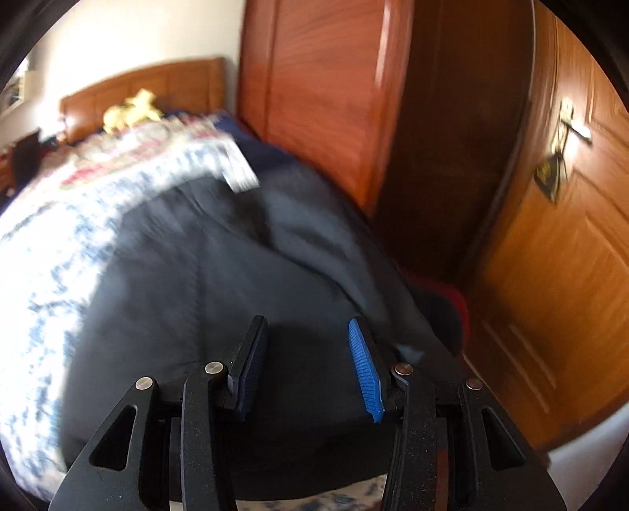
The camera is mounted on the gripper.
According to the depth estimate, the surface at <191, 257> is 15 centimetres from the camera.
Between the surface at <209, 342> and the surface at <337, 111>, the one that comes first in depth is the surface at <209, 342>.
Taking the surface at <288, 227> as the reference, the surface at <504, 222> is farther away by 40 centimetres.
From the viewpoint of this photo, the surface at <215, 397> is 6 centimetres away.
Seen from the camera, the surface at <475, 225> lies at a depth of 60 centimetres.
